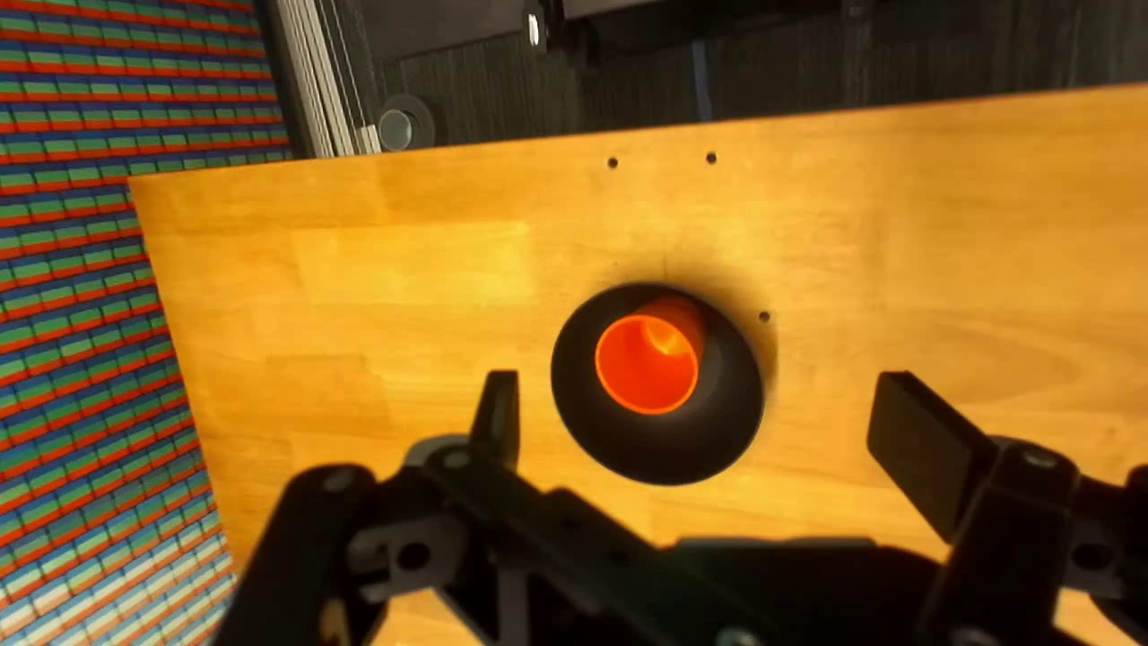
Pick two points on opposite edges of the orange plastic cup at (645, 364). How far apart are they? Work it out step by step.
Real span ≈ 8.9 cm
Edges: (602, 386), (704, 335)
Span in the image = sqrt((704 - 602)^2 + (386 - 335)^2) = 114 px
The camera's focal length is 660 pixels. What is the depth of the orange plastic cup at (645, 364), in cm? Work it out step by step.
Distance from the camera = focal length * real span / span in the image = 660 * 8.9 / 114 = 51.5 cm
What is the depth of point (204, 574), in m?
1.032
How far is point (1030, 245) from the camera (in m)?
0.458
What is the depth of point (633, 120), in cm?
133.6
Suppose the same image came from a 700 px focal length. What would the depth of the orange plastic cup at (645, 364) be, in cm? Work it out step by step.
Distance from the camera = focal length * real span / span in the image = 700 * 8.9 / 114 = 54.6 cm
